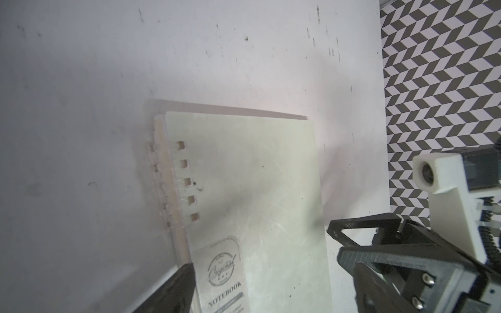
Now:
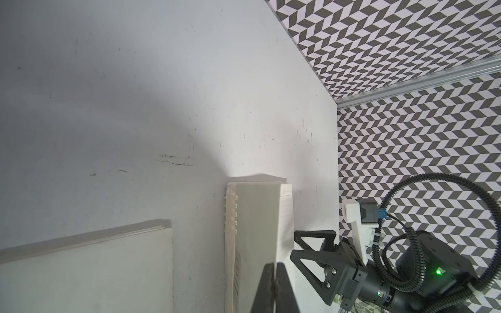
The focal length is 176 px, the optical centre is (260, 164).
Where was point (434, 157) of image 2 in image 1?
out of view
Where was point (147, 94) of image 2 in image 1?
out of view
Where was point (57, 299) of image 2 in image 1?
out of view
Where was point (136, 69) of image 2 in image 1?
out of view
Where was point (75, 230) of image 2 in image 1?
out of view
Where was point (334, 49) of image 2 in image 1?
out of view
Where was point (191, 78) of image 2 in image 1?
out of view
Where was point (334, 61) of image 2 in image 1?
out of view
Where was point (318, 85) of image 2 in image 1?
out of view
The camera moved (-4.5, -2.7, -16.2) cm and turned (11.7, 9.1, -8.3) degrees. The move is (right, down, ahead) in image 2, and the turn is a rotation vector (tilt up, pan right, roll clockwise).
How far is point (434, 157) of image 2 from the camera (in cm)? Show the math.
Match in image 1: out of view, so can't triangulate
Estimated depth ≈ 58.4 cm
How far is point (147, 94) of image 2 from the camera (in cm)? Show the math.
Match in image 1: out of view, so can't triangulate
Estimated depth ≈ 15.6 cm
